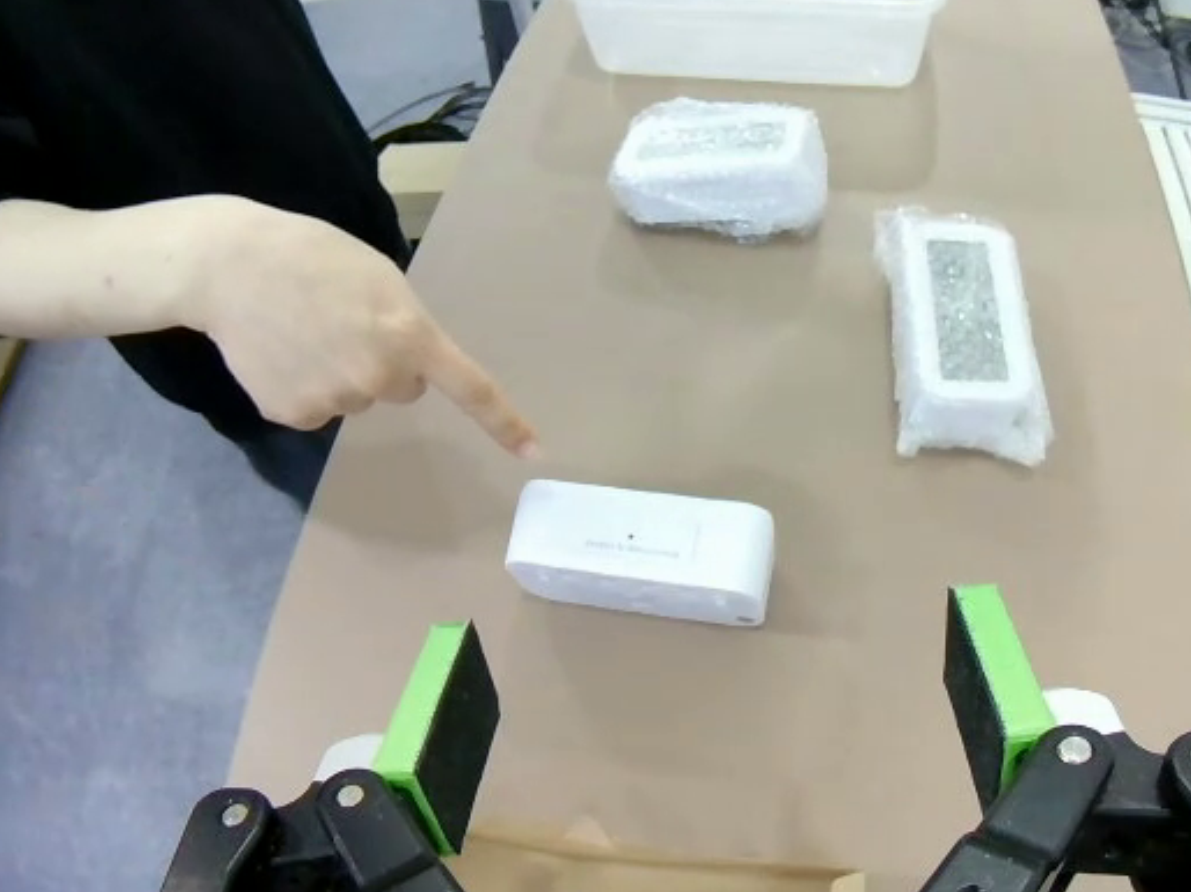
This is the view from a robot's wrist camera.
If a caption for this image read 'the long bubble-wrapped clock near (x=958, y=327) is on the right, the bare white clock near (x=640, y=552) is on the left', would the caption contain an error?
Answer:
no
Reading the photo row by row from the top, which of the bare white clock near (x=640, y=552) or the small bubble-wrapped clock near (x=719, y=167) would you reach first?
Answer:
the small bubble-wrapped clock
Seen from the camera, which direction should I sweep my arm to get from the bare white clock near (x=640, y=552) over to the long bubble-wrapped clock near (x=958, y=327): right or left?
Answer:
right
